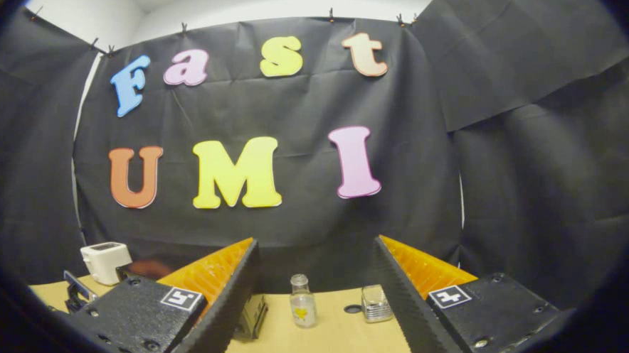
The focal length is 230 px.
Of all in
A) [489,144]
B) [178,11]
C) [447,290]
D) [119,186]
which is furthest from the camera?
[178,11]

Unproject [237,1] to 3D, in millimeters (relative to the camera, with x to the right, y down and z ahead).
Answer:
(-531, -1321, 1049)

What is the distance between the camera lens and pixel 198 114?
847 millimetres

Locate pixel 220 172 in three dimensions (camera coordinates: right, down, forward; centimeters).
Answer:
(-36.3, -1.2, 84.2)

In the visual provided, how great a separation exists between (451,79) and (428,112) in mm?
200

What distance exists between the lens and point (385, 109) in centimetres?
87.6

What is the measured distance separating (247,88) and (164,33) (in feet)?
2.441

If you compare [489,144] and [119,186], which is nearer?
[489,144]

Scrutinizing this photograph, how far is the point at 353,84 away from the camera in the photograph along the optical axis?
2.944 ft

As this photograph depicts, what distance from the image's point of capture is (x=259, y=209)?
0.838m

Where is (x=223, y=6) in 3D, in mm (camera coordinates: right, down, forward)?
(-622, -1275, 1043)

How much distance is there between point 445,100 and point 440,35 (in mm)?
361

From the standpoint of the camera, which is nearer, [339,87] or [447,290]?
[447,290]

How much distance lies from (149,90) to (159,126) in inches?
9.66

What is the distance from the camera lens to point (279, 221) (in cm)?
83.6

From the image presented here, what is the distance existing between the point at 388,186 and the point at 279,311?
0.643 metres

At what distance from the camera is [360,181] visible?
2.809ft

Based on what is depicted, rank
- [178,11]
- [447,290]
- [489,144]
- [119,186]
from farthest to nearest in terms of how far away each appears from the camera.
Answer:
[178,11]
[119,186]
[489,144]
[447,290]

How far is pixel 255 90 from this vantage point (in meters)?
0.877

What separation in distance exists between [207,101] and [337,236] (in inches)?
32.10

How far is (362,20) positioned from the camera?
3.083ft

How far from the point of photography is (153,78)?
82.7 centimetres

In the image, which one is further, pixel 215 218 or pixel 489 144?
pixel 215 218
